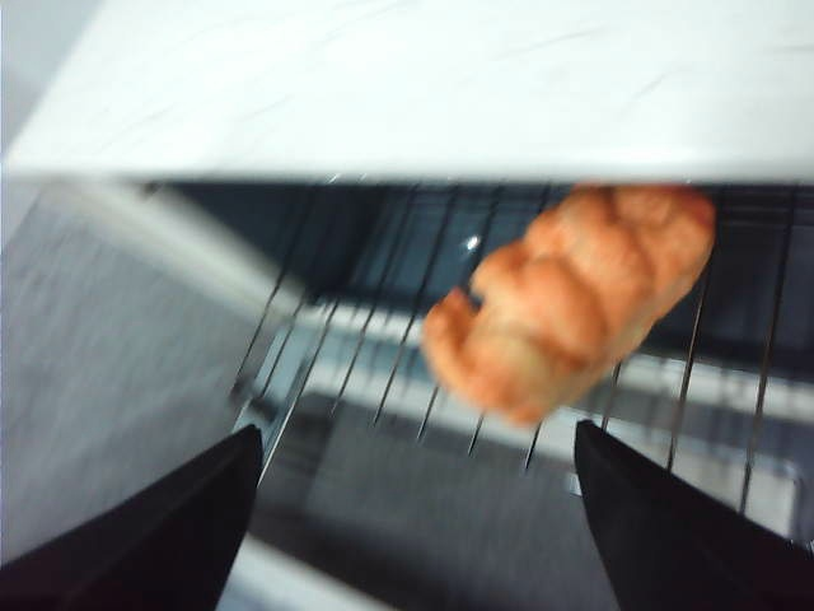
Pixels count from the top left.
Q: Compute the x-y correction (tool frame, no approach) needed to point the gripper at the bread.
A: I'd say 4.8 centimetres to the right and 0.8 centimetres up.
Q: How much approach distance remains between the fingertips and the bread?
A: Estimated 6.4 centimetres.
